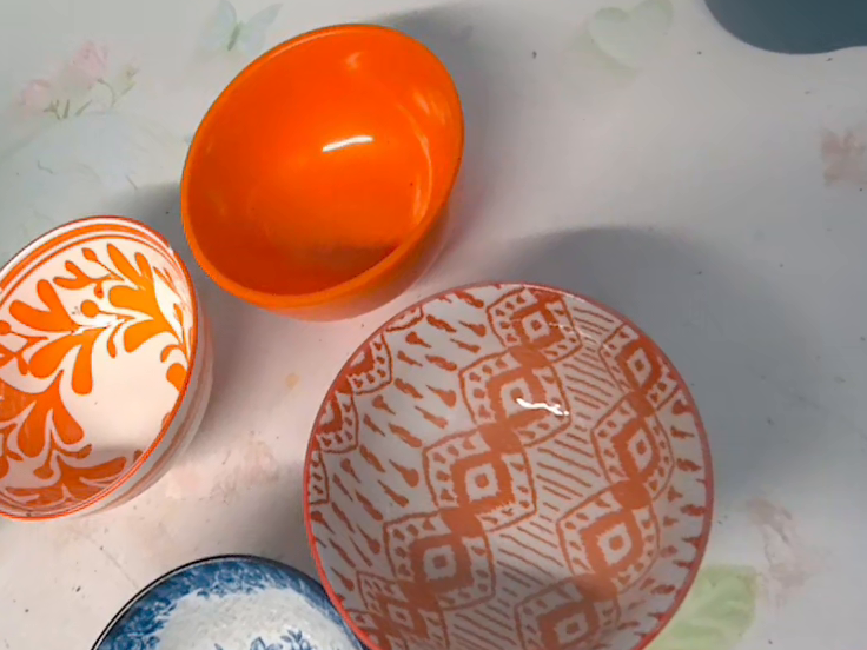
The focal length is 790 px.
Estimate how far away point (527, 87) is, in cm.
34.1
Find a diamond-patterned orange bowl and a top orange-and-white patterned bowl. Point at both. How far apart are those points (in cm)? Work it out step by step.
Diamond-patterned orange bowl: at (509, 446), depth ≈ 28.0 cm
Top orange-and-white patterned bowl: at (77, 372), depth ≈ 34.5 cm
Offset across the image ≈ 17.5 cm
Depth offset = 34.5 - 28.0 = 6.5 cm
Distance = √(offset across the image² + depth offset²) = √(17.5² + 6.5²) = 18.7 cm
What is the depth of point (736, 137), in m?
0.301
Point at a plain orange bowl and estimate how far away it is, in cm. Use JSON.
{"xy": [328, 146], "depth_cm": 33.8}
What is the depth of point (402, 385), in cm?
27.3
